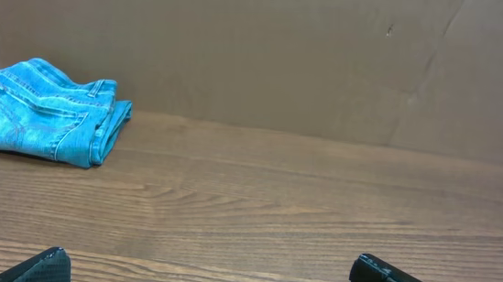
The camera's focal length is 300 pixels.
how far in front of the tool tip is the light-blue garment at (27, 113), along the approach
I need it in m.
0.351 m
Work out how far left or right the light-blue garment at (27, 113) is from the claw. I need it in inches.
10.8 in to the left
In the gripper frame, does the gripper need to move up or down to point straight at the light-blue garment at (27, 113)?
down
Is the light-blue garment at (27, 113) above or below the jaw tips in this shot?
above
